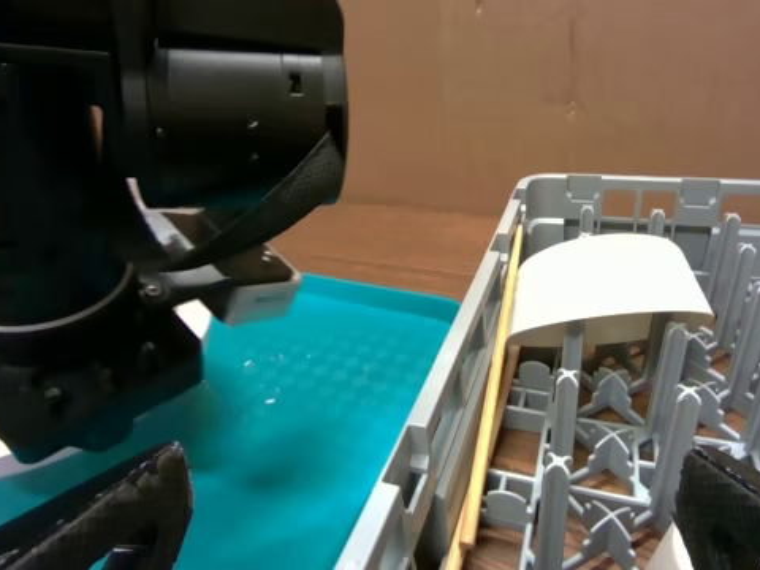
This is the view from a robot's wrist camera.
Query: If I'm looking through this camera, how far away is the teal tray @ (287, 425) in cm? Number only.
Result: 34.8
Query: is the teal tray left of the jaws
Yes or no?
Result: yes
